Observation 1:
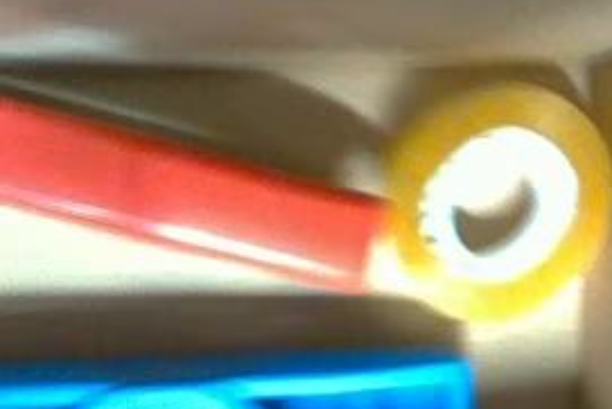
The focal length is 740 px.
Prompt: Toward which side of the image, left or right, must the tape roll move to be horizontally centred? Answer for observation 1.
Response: Left.

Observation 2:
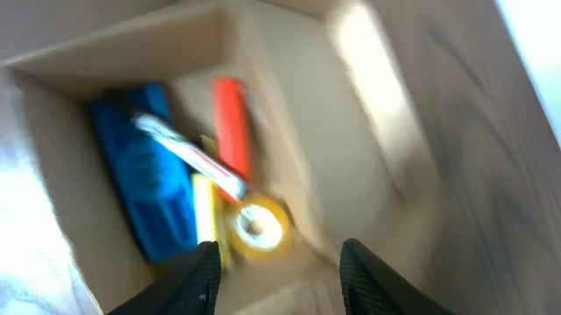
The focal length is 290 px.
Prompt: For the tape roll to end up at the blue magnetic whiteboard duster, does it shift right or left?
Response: Left.

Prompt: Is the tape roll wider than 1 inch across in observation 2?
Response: Yep.

